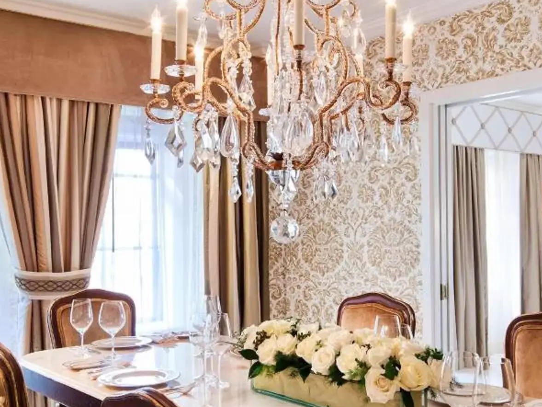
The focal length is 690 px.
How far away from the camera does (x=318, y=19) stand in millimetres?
3850

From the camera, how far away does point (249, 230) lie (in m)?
4.47

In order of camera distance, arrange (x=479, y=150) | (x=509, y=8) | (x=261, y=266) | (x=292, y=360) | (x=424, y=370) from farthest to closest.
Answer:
(x=479, y=150), (x=261, y=266), (x=509, y=8), (x=292, y=360), (x=424, y=370)

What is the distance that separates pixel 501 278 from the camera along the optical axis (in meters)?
6.36

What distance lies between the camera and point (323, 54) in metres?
2.17

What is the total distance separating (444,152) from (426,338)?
1.01 m

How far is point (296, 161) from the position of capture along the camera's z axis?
2201 millimetres

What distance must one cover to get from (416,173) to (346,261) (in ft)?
2.45

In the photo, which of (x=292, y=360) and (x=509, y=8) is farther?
(x=509, y=8)

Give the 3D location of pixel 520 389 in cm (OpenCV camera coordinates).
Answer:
(88, 65, 236)

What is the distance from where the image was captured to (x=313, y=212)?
176 inches

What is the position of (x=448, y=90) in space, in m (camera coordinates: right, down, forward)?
(0.93, -0.58, 3.63)

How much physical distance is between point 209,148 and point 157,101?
217 millimetres

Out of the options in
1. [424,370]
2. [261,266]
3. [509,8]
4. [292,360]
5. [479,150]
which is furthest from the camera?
[479,150]

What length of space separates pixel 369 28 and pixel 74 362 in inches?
99.5

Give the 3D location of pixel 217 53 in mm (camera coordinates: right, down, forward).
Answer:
(-186, -517, 2448)

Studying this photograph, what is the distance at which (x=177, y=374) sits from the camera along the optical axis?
7.61 feet

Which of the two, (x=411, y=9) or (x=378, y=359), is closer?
(x=378, y=359)

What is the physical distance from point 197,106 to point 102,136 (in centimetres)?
178

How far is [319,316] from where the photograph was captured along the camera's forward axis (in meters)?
4.35

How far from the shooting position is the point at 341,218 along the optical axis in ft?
13.9

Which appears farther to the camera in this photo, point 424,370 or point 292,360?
point 292,360

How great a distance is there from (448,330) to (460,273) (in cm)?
201
